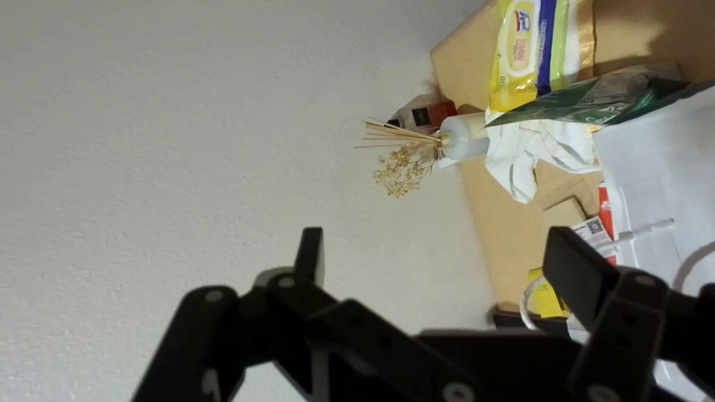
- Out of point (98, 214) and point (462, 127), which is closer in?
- Point (98, 214).
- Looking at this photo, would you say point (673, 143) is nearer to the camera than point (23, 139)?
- Yes.
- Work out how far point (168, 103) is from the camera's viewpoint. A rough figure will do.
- 0.65 metres.
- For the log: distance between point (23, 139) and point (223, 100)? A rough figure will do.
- 0.28 metres.
